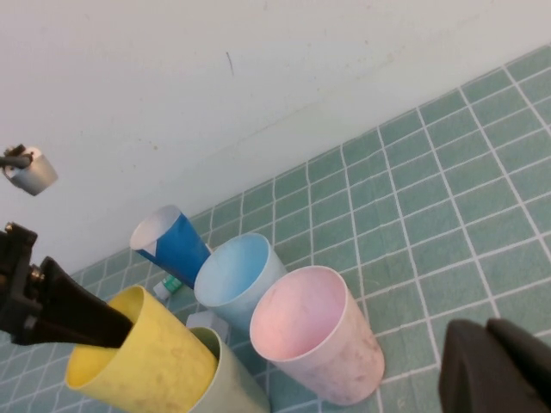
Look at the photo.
Determine whether the pink cup at [311, 330] is narrower than 14 cm.
=> yes
Work out which of the pink cup at [311, 330] and the light blue cup at [244, 267] is closer to the camera.
=> Pretty sure it's the pink cup.
Give the true size of the pink cup at [311, 330] along its longest axis. In cm, please. A rough figure will do.
=> Probably 10 cm.
